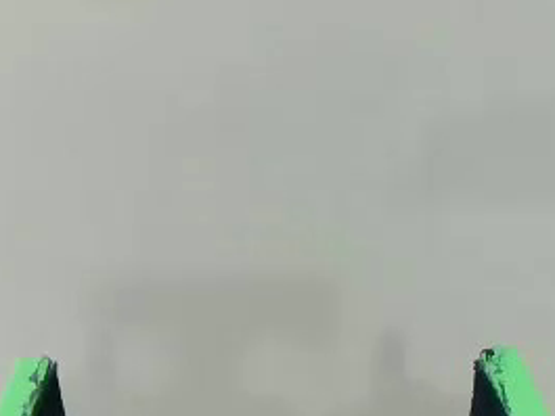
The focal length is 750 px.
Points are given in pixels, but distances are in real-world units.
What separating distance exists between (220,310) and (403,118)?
9.3cm

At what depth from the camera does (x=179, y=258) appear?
267 mm

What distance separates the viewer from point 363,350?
0.255 meters

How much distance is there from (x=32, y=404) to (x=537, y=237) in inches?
7.28

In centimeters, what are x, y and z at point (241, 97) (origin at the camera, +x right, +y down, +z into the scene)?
(-1.3, -3.9, 26.7)

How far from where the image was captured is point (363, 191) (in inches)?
10.18

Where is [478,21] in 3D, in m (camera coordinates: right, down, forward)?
(0.071, -0.066, 0.256)

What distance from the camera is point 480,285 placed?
0.250 metres

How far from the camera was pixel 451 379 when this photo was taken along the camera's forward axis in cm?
25.0

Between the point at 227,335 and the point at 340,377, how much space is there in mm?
42

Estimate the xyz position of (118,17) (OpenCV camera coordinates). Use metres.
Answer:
(-0.061, -0.072, 0.276)

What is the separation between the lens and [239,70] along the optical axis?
268mm

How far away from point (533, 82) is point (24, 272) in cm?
19.9

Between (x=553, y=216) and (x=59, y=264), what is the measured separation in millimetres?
179

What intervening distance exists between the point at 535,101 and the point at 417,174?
4.9 cm

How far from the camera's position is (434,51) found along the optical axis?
257mm

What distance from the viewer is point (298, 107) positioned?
0.264 meters

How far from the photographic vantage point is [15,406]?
0.117 meters
